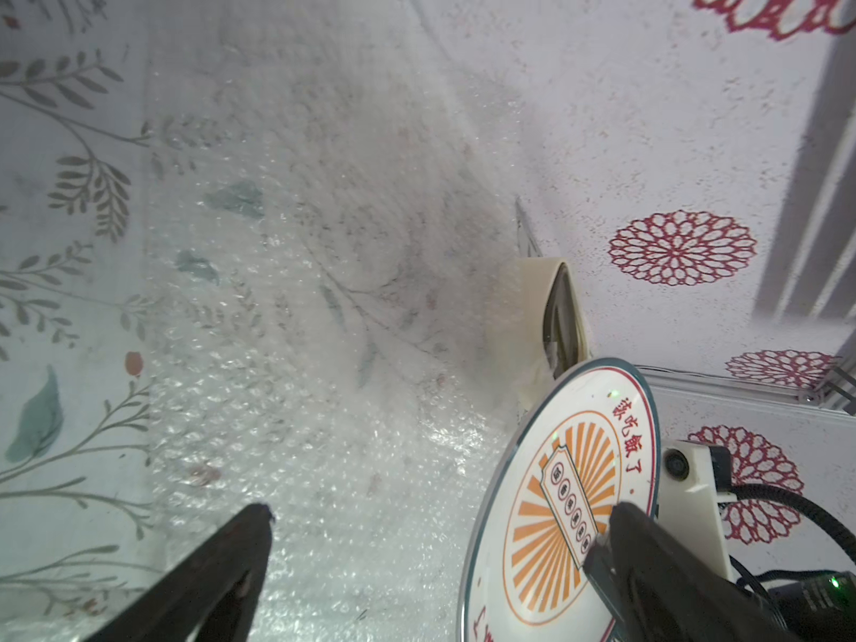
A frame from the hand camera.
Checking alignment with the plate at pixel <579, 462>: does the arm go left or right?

right

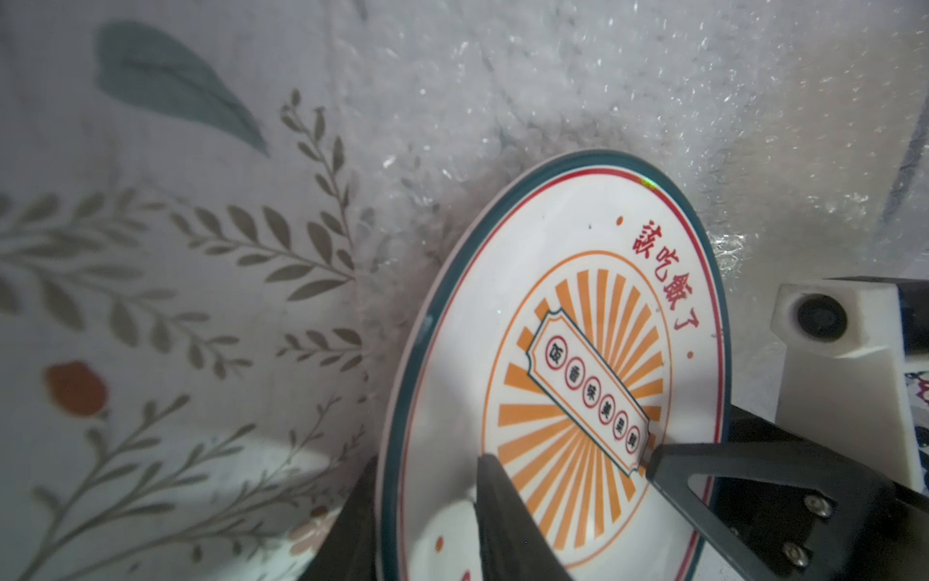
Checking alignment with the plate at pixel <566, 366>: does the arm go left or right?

right

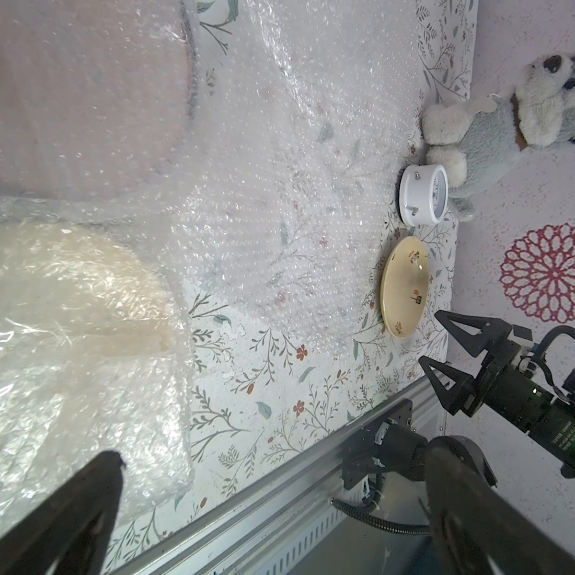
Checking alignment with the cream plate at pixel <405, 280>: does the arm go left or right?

right

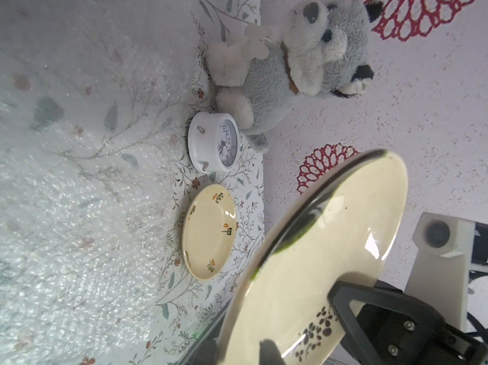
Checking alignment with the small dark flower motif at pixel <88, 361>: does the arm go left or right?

left

